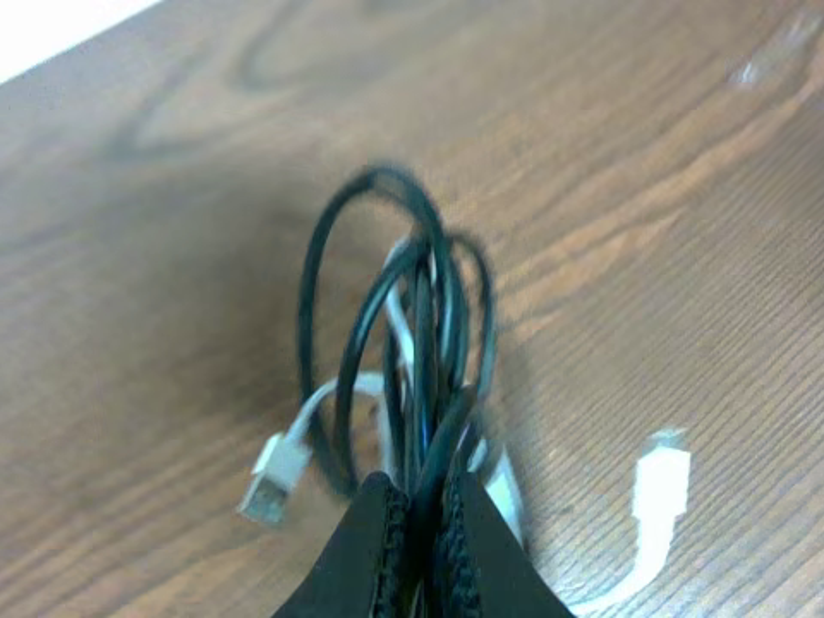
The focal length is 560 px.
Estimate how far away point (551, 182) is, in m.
0.335
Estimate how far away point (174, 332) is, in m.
0.300
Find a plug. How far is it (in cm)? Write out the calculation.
Location: (287, 455)
Edge pixels: (256, 520), (292, 440)
Span in pixels = sqrt((292 - 256)**2 + (520 - 440)**2) = 88 px
Physical span ~ 4.1 cm
Depth = focal length * physical span / span in pixels = 560 * 4.1 / 88 = 26.1 cm
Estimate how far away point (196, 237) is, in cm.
32.1
